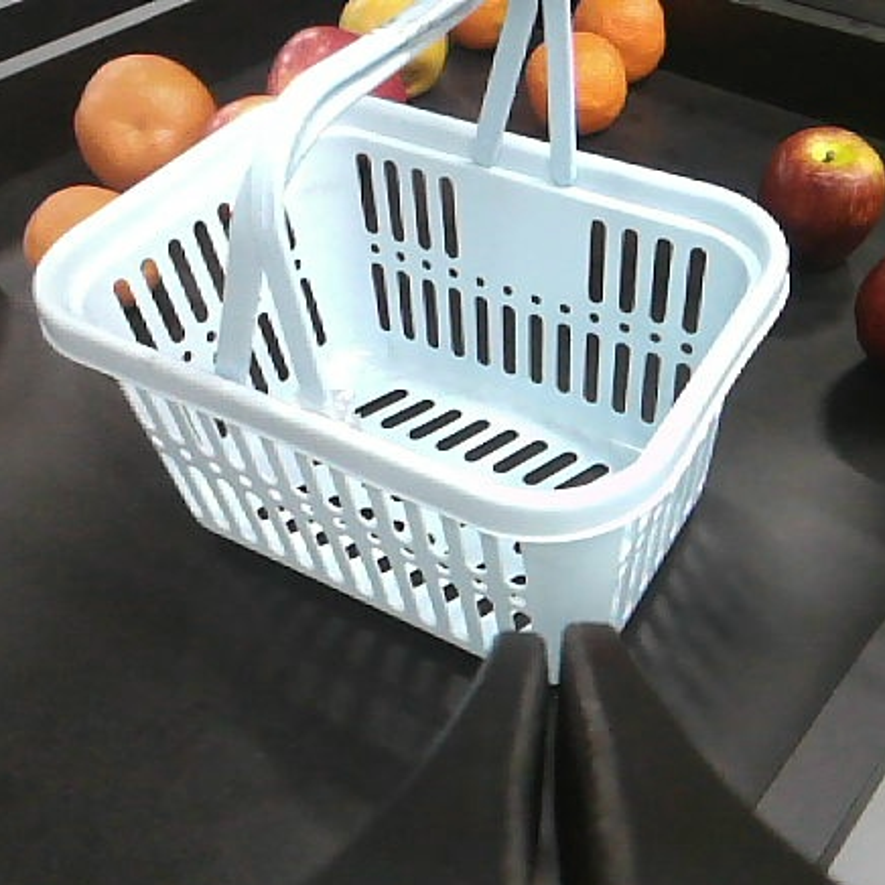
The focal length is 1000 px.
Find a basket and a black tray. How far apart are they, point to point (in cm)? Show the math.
Basket: at (425, 354), depth ~ 55.6 cm
Black tray: at (173, 721), depth ~ 41.9 cm
Difference across the image ~ 18.6 cm
Depth difference = 55.6 - 41.9 = 13.7 cm
Distance = sqrt(difference across the image**2 + depth difference**2) = sqrt(18.6**2 + 13.7**2) = 23.1 cm
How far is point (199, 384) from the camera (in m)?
0.35
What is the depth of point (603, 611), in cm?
37.9
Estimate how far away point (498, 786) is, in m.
0.08
